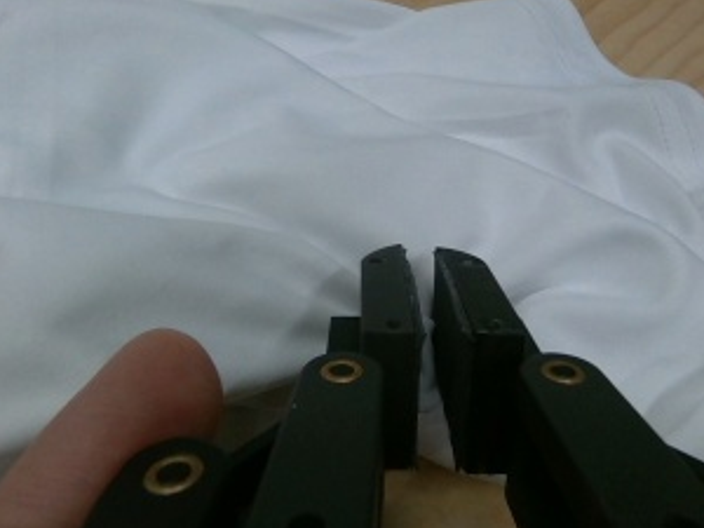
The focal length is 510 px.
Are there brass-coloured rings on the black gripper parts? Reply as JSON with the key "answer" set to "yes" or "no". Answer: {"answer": "yes"}
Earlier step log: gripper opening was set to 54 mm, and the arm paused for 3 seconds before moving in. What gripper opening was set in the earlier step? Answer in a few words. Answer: 54 mm
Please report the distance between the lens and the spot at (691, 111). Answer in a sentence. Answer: The spot at (691, 111) sits 14.9 cm from the camera.
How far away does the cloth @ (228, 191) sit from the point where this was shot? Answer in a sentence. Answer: From the lens, the cloth @ (228, 191) is about 11.1 cm away.
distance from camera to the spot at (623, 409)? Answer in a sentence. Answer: The camera is separated from the spot at (623, 409) by 6.1 cm.
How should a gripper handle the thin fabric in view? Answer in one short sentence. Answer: Pinch a fold gently and lift it slowly so the fabric doesn't slip or stretch.
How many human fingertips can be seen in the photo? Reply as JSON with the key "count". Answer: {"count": 1}
